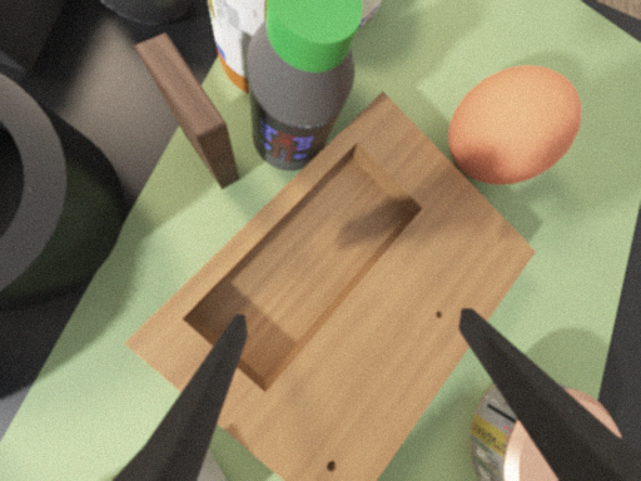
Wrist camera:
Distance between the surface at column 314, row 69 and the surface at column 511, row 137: 4.5 in
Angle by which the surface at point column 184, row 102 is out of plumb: 89°
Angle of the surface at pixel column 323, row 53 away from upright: 0°
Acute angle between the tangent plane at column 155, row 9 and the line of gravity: 8°
